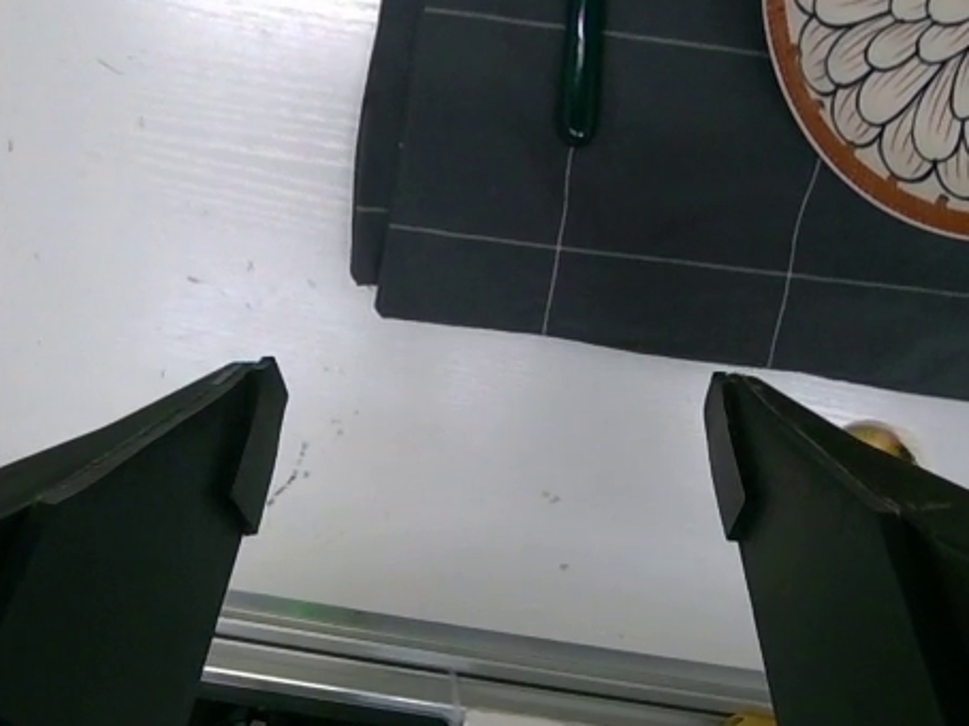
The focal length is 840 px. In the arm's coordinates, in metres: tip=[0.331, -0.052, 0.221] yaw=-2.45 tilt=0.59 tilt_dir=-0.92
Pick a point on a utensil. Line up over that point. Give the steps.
Utensil: pixel (583, 33)
Where the gripper would land: (500, 191)
Offset right in the picture ≈ 0.032 m
Offset up in the picture ≈ 0.062 m
Picture right, in the arm's axes = (cos(yaw), sin(yaw)) = (cos(-2.45), sin(-2.45)) = (-0.770, -0.638)
Picture up, in the arm's axes = (-sin(yaw), cos(yaw)) = (0.638, -0.770)
Move = offset right * picture right + offset up * picture up = 0.032 * (-0.770, -0.638) + 0.062 * (0.638, -0.770) = (0.015, -0.068) m
New position = tip + move = (0.331, -0.052) + (0.015, -0.068) = (0.346, -0.120) m
Distance to move = sqrt(0.015^2 + (-0.068)^2) = 0.070 m
Already lined up (within 0.02 m)? 0.070 >= 0.02, so no
